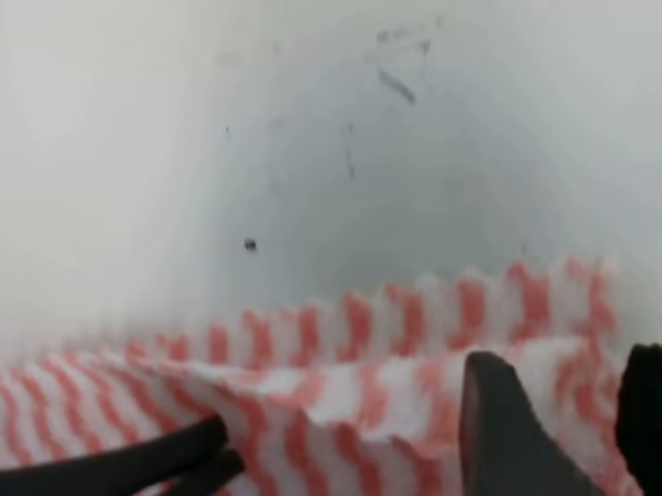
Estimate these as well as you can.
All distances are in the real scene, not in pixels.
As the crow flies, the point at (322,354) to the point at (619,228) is 76 millimeters.
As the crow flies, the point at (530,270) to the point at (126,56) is 148 millimeters.
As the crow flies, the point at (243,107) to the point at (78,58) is 73 millimeters.
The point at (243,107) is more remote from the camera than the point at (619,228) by 46 millimeters.
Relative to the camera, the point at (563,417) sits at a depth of 131 millimeters.
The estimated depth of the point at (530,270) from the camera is 149 millimeters.
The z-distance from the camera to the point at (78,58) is 221 millimeters.
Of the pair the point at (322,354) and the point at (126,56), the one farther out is the point at (126,56).
